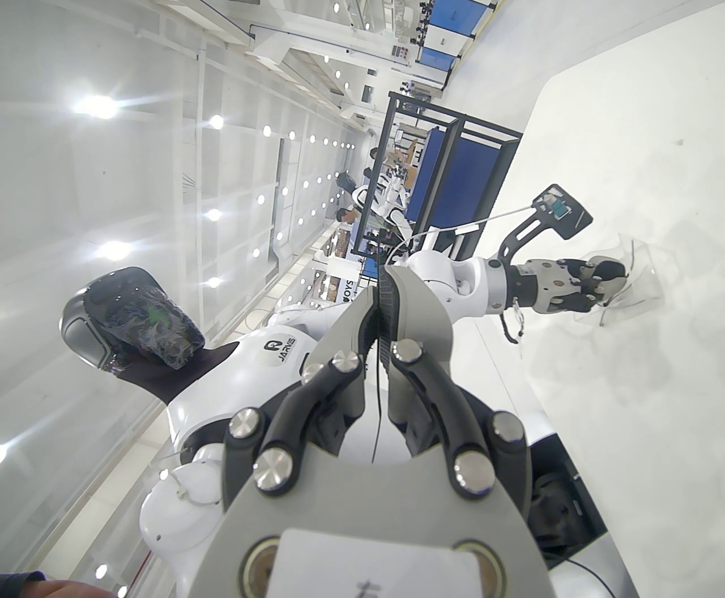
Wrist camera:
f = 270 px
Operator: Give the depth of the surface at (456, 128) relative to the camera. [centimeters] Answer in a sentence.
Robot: The camera is separated from the surface at (456, 128) by 128.4cm.
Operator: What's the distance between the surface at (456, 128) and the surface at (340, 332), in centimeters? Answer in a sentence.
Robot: The distance from the surface at (456, 128) to the surface at (340, 332) is 148.3cm.
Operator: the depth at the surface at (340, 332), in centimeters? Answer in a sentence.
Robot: The camera is separated from the surface at (340, 332) by 10.2cm.
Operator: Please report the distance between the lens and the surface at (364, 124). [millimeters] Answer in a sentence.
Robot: The surface at (364, 124) has a depth from the camera of 6287mm.
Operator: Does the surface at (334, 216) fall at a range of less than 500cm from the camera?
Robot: Nope
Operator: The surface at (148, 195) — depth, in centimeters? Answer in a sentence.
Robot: The camera is separated from the surface at (148, 195) by 302.1cm.
